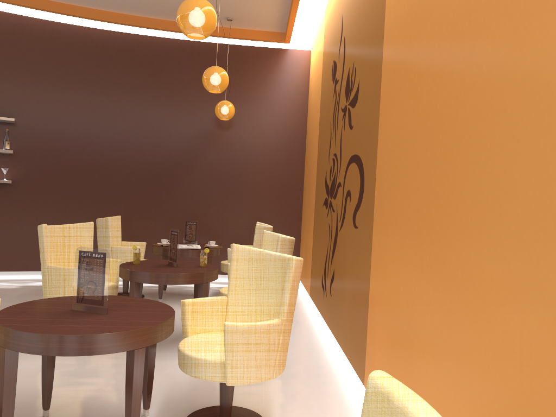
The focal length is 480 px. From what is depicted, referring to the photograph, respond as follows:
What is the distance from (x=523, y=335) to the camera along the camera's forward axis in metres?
1.42

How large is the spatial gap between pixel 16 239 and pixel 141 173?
2013 mm

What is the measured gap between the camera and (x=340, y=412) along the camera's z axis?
3043 millimetres

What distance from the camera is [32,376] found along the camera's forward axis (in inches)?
132

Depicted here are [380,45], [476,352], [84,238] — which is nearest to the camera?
[476,352]

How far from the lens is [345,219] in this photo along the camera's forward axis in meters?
4.22

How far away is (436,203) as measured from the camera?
2133mm

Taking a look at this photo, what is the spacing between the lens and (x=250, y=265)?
312cm

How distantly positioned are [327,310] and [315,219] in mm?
1589

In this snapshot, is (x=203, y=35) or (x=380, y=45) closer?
(x=380, y=45)

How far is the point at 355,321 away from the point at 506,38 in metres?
2.45

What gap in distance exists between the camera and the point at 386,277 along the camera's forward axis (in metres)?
2.85

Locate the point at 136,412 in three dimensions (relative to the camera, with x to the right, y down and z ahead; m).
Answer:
(-0.66, 0.96, 2.26)

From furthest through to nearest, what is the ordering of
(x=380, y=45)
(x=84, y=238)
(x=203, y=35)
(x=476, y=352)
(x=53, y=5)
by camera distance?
(x=53, y=5) > (x=84, y=238) > (x=203, y=35) > (x=380, y=45) > (x=476, y=352)

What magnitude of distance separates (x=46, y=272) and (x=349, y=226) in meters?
2.57

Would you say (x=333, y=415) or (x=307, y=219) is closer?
(x=333, y=415)

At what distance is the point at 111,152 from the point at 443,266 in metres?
6.39

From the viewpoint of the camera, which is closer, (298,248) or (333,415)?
(333,415)

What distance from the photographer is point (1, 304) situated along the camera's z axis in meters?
5.39

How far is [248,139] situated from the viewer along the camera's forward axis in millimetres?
7761

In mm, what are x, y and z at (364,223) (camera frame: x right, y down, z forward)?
(624, 112, 3492)

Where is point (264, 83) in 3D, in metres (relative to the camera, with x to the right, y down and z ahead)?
(-0.22, -2.02, 7.76)

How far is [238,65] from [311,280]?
3726mm
